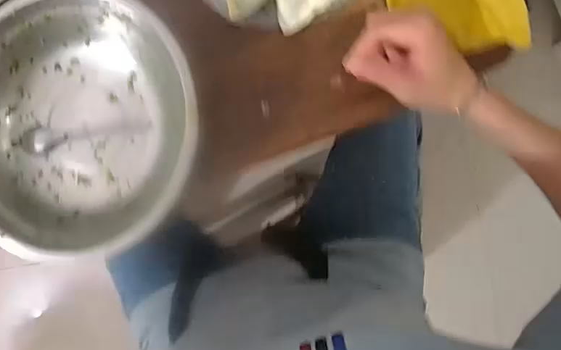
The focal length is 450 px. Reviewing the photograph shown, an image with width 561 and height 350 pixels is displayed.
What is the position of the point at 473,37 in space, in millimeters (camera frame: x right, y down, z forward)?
(195, -124, 398)

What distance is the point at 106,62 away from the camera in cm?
39.2

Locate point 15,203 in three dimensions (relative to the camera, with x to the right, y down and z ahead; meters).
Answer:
(-0.242, 0.037, 0.363)

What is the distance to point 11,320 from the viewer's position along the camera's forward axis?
112.4cm

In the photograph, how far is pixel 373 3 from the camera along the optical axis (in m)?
0.39

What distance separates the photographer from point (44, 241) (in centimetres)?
33.9

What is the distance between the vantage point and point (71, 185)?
39.3 centimetres

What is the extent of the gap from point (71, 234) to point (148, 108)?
0.14 m

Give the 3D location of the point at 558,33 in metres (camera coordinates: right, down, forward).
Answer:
(0.858, -0.360, 1.108)

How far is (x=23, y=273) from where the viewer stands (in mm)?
1102

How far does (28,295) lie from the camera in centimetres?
112.7

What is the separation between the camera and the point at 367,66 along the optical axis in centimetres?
33.8

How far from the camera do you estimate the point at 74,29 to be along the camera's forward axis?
0.37 metres
